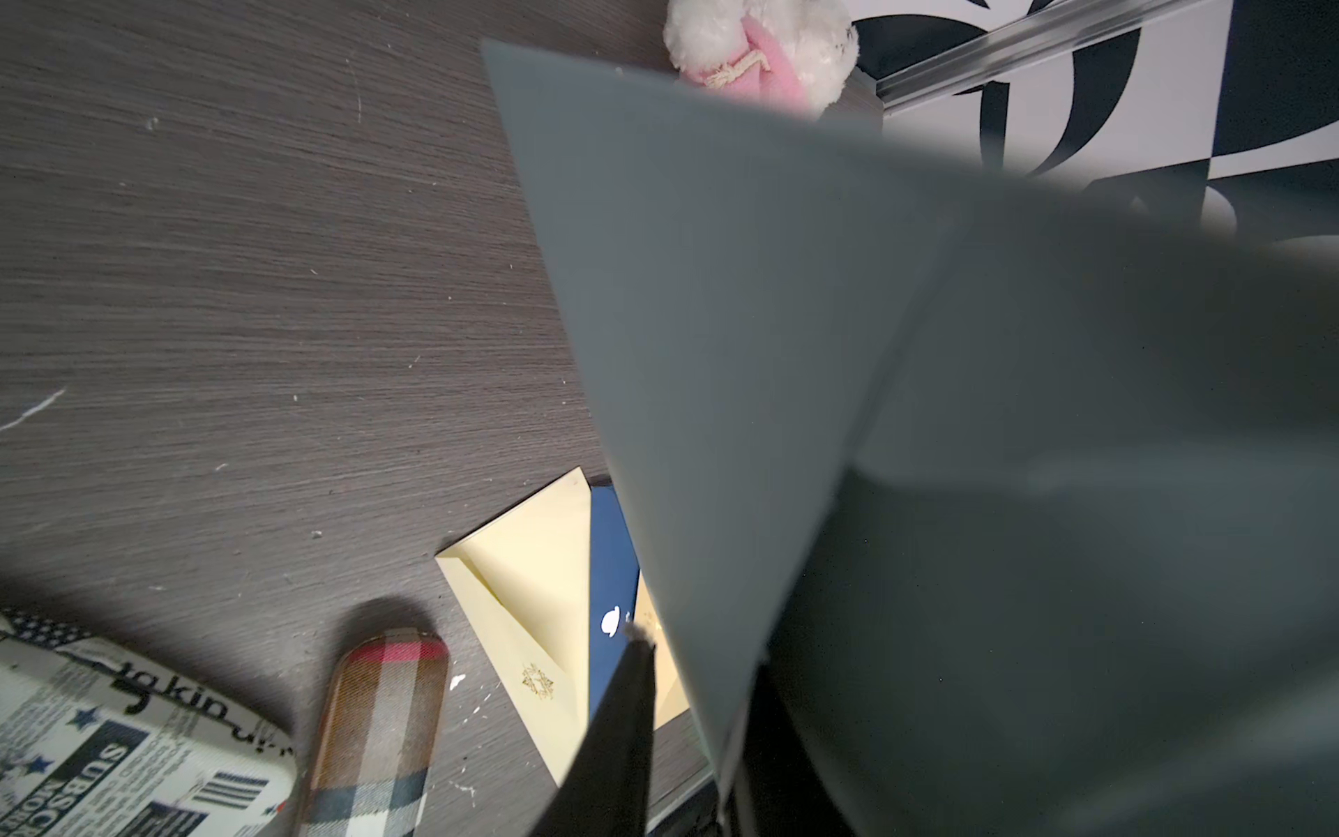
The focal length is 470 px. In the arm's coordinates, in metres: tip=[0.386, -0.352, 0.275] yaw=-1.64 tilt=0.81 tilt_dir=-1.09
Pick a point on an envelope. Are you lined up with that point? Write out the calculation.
Envelope: at (518, 570)
Spot straight below the gripper: (405, 466)
Gap right in the picture ≈ 0.066 m
Gap up in the picture ≈ -0.079 m
Picture right, in the arm's axes = (cos(yaw), sin(yaw)) = (cos(-1.64), sin(-1.64)) = (-0.069, -0.998)
Picture up, in the arm's axes = (-sin(yaw), cos(yaw)) = (0.998, -0.069)
Move = gap right × picture right + gap up × picture up = 0.066 × (-0.069, -0.998) + (-0.079) × (0.998, -0.069) = (-0.083, -0.060) m
Target = tip + move = (0.386, -0.352) + (-0.083, -0.060) = (0.303, -0.412) m
Distance to move = √((-0.083)² + (-0.060)²) = 0.102 m
Lined up (within 0.02 m)? 0.102 ≥ 0.02, so no
